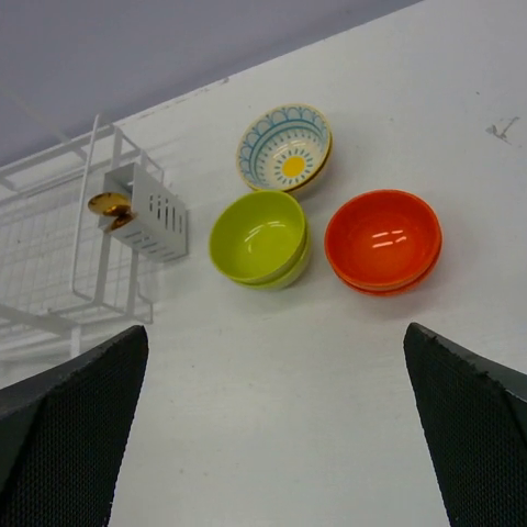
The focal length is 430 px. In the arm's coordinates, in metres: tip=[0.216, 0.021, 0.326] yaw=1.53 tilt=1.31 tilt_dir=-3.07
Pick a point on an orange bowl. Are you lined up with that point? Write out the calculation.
Orange bowl: at (384, 235)
Spot straight below the gripper: (405, 410)
Gap right in the picture: about 0.001 m
Gap up in the picture: about 0.177 m
Picture right, in the arm's axes = (cos(yaw), sin(yaw)) = (cos(1.53), sin(1.53)) = (0.041, 0.999)
Picture up, in the arm's axes = (-sin(yaw), cos(yaw)) = (-0.999, 0.041)
Move = gap right * picture right + gap up * picture up = 0.001 * (0.041, 0.999) + 0.177 * (-0.999, 0.041) = (-0.177, 0.008) m
Goal = tip + move = (0.216, 0.021) + (-0.177, 0.008) = (0.039, 0.029) m
Distance to move = sqrt((-0.177)^2 + 0.008^2) = 0.177 m
Lined up (within 0.02 m)? 0.177 >= 0.02, so no
